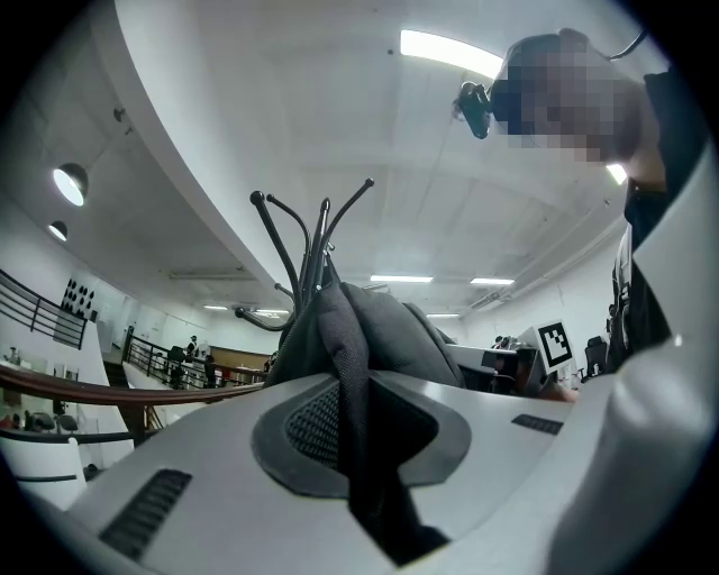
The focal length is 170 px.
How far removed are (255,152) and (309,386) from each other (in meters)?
2.043

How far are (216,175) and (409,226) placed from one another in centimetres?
295.3

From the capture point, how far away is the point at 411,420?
64 millimetres

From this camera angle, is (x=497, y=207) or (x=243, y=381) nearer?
(x=497, y=207)

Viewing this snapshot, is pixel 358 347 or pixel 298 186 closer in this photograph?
pixel 358 347

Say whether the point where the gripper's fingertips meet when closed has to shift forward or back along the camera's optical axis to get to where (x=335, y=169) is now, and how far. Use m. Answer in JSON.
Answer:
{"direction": "forward", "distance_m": 2.001}

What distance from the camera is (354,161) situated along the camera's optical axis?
6.597ft

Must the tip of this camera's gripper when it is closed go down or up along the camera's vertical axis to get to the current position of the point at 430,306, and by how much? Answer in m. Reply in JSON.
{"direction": "down", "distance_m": 0.645}

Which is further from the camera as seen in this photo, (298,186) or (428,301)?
(428,301)

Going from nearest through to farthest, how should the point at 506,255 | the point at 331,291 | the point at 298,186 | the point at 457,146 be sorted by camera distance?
the point at 331,291 → the point at 457,146 → the point at 298,186 → the point at 506,255

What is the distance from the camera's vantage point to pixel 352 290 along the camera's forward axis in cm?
12.9

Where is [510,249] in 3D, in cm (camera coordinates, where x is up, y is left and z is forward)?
(92.1, -382.9, 328.4)

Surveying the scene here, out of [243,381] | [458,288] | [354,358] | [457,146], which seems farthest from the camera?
[458,288]

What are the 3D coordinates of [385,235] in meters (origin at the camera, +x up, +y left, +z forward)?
(1.024, -0.599, 3.236)

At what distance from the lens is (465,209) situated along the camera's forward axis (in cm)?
254.6

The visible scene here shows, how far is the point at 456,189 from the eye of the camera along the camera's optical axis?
2239 mm

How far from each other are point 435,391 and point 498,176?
334.6 centimetres

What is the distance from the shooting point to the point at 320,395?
0.076 m

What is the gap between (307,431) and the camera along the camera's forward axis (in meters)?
0.063

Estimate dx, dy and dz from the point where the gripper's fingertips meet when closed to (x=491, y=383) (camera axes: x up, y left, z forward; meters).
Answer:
(-0.055, -0.144, 0.034)

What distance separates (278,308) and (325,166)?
4.648m

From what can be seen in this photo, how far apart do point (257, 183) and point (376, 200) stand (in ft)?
5.918

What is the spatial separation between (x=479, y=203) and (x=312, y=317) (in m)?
3.486

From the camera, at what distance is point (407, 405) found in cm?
6.8

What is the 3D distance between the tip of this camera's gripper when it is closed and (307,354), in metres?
0.042

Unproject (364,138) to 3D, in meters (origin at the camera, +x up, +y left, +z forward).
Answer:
(1.867, -0.114, 1.729)

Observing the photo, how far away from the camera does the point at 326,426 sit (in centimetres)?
7.7
